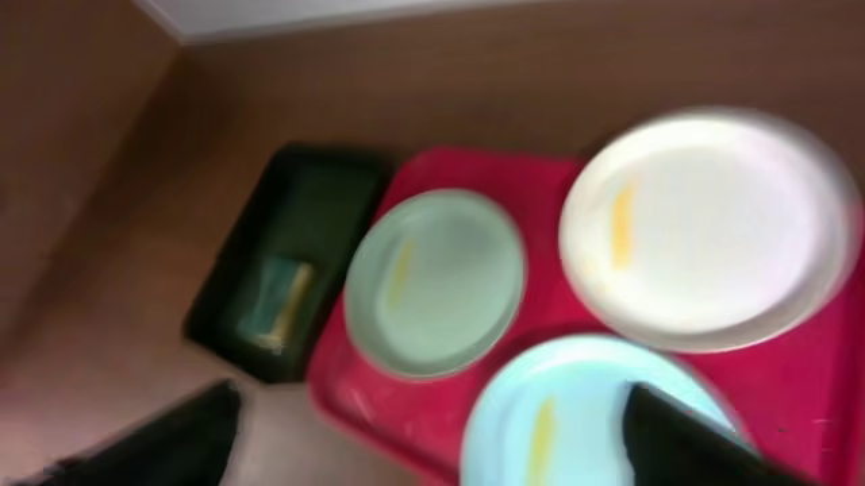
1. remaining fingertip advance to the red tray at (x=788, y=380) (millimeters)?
Approximately 156 mm
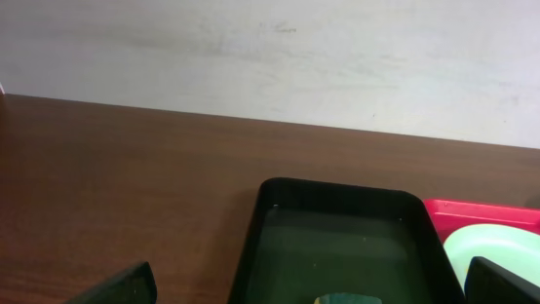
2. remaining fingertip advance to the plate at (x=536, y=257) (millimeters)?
Approximately 201 mm
